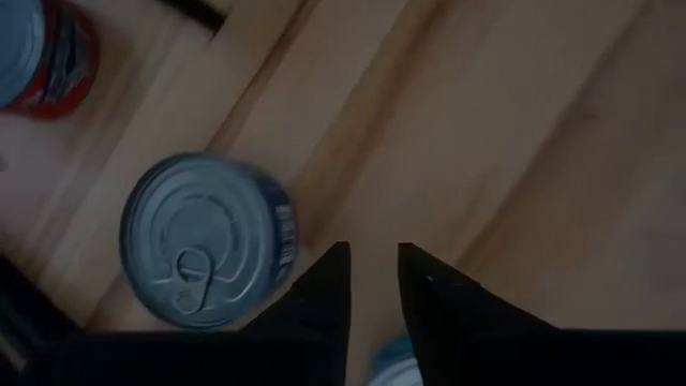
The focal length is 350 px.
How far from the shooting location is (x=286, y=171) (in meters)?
0.195

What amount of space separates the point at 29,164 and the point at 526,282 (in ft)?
1.037

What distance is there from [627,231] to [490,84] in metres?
0.094

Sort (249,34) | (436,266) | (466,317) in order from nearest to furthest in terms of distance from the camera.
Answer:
1. (466,317)
2. (436,266)
3. (249,34)

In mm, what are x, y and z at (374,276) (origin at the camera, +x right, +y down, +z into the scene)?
(15, 42, 183)

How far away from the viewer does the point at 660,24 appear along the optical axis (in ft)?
0.523

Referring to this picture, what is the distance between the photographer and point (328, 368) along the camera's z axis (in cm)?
6.6

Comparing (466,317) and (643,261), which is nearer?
(466,317)

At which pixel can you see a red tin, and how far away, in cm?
(43, 54), 19.6 cm

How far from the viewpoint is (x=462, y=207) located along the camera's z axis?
175 mm

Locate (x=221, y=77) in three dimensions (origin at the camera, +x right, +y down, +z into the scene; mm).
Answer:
(-74, -70, 206)

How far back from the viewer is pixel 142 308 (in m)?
0.212

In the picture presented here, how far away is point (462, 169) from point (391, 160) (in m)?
0.036

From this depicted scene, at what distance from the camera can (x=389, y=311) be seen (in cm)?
18.0

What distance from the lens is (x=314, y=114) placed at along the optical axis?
193 mm

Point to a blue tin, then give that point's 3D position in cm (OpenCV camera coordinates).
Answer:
[204,241], at (-6.8, 2.2, 16.8)

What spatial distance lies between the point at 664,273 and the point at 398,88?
0.151 meters

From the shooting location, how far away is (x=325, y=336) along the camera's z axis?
61 mm

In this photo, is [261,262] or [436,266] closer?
[436,266]
